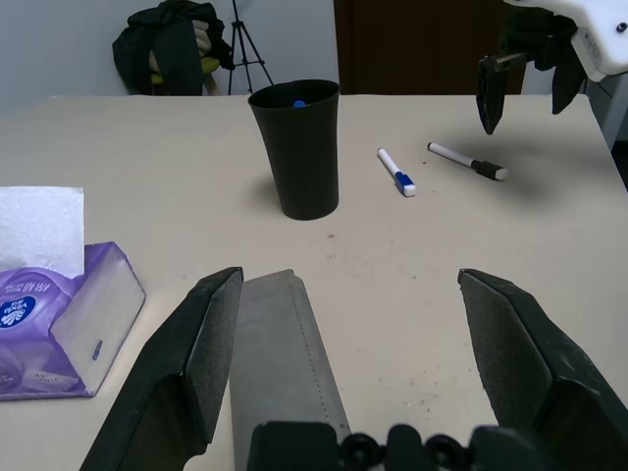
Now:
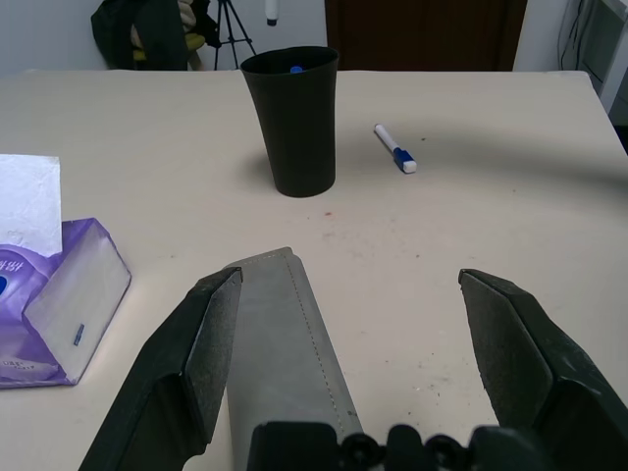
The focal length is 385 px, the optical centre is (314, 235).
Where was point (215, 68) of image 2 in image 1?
[229, 89]
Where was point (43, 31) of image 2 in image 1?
[68, 59]
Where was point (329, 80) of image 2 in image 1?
[330, 113]
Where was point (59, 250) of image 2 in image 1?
[81, 272]
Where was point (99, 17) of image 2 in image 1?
[120, 44]
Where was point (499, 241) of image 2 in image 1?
[493, 263]
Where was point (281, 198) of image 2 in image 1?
[286, 221]
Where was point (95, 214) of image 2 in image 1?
[114, 238]
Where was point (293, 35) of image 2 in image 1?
[305, 57]
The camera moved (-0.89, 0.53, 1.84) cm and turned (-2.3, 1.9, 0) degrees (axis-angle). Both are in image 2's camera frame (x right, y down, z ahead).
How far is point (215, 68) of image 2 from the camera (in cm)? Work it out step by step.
Same point in image 1: (229, 89)
Lens distortion: small
Corrected for the turn = (229, 89) rotated by (2.3, -1.9, 0) degrees = (214, 70)
Disparity in y = 70 - 68 = 2 px, too small to triangulate
Estimated depth ≈ 227.7 cm
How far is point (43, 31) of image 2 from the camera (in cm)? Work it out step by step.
Same point in image 1: (68, 59)
Lens distortion: small
Corrected for the turn = (68, 59) rotated by (2.3, -1.9, 0) degrees = (44, 36)
Disparity in y = 36 - 31 = 5 px, too small to triangulate
Estimated depth ≈ 139.5 cm
